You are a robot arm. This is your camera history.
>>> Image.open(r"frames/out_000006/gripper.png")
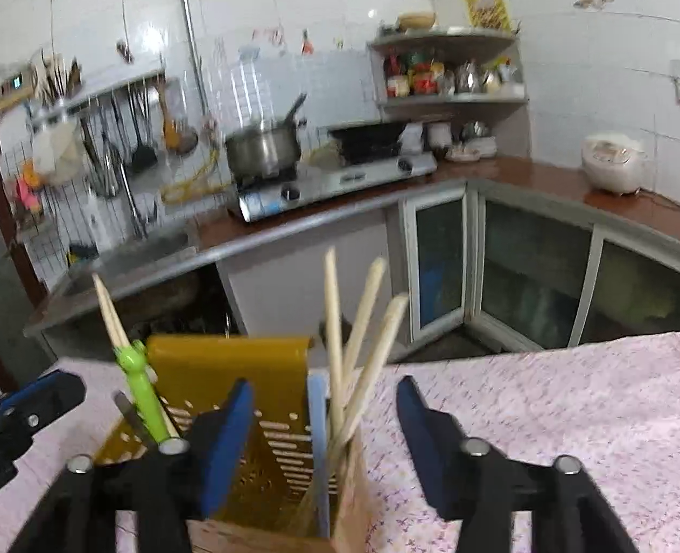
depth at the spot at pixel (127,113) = 94.7 centimetres
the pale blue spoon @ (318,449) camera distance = 14.0 centimetres
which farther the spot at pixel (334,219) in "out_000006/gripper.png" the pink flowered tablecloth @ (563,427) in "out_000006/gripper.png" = the spot at pixel (334,219) in "out_000006/gripper.png"
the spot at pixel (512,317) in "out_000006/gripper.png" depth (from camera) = 119.8 centimetres
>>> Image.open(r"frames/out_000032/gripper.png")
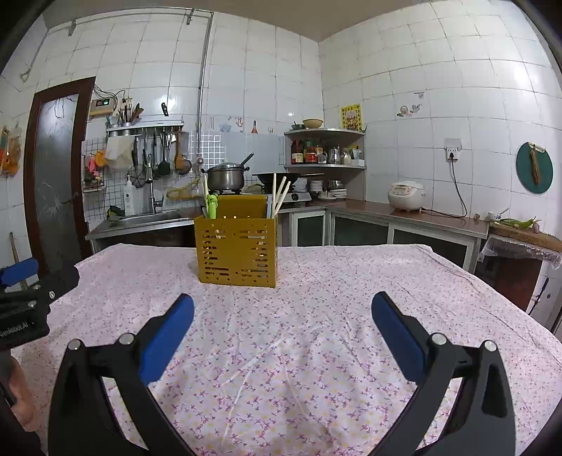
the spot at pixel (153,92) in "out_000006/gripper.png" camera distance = 98.1 centimetres
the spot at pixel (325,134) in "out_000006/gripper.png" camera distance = 142.6 centimetres
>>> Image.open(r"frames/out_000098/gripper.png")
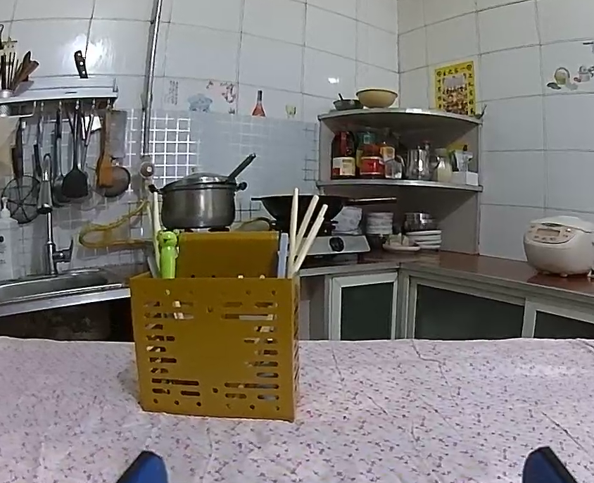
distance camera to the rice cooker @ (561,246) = 119.9 centimetres
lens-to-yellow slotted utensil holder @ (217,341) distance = 37.1 centimetres
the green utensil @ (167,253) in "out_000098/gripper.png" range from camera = 43.3 centimetres
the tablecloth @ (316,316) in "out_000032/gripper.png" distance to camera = 30.3 centimetres
